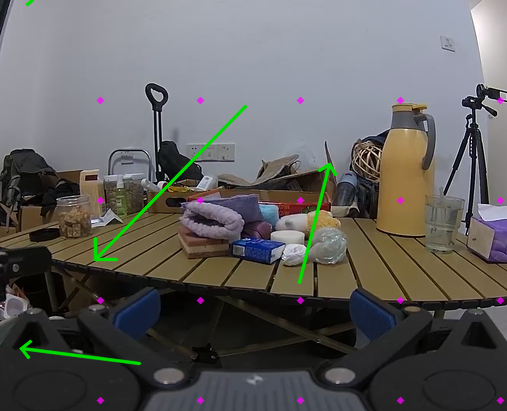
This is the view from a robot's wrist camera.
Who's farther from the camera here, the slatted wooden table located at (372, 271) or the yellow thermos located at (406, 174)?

The yellow thermos.

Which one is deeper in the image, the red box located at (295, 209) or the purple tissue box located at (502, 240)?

The red box.

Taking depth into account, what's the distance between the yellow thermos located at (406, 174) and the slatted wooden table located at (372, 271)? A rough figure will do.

30 centimetres.

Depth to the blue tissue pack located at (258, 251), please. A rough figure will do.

45 centimetres.

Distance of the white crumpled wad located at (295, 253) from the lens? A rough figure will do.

43 centimetres.

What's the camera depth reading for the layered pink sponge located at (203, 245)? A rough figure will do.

46 centimetres.

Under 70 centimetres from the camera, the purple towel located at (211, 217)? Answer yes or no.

Yes.

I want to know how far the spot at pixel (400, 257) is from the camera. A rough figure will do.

47 centimetres.

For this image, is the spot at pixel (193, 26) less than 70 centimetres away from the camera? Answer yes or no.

No.

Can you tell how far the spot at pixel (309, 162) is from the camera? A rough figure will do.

132 centimetres.

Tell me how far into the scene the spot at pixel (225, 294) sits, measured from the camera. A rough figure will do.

36 centimetres.

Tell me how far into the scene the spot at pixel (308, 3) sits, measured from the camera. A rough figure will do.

126 centimetres.

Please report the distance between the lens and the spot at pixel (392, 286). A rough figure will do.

35 centimetres.

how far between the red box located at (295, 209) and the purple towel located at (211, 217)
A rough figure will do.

22 centimetres.

